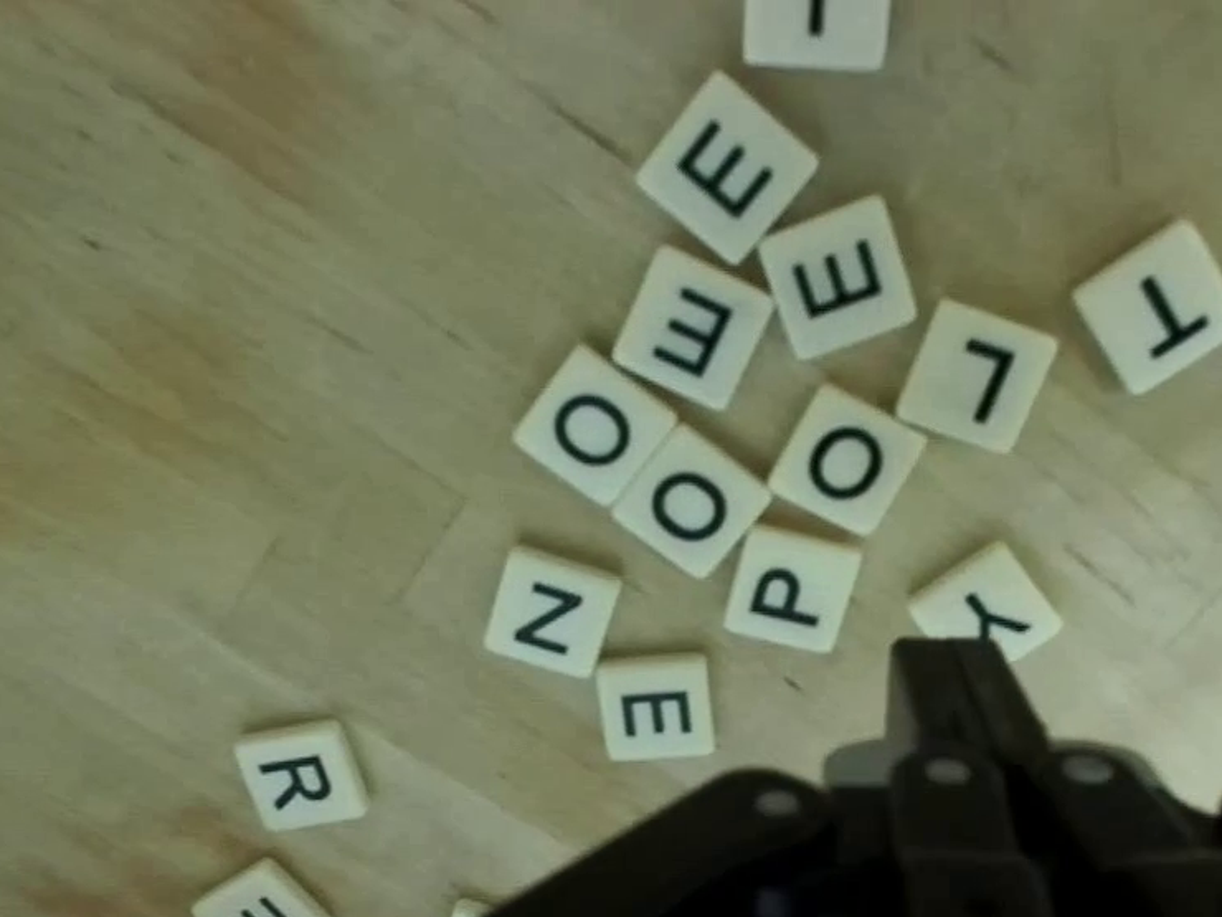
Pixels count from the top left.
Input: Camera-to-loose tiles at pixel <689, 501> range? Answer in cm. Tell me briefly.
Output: About 19 cm from the camera.
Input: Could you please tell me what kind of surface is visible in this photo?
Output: It is a light brown wooden surface with visible grain.
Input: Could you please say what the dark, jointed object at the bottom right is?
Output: A black gripper
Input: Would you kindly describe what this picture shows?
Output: A black robotic gripper is positioned over a wooden surface scattered with cream-coloured letter tiles.
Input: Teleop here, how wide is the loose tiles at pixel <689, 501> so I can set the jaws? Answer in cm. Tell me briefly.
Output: It measures about 2 cm.
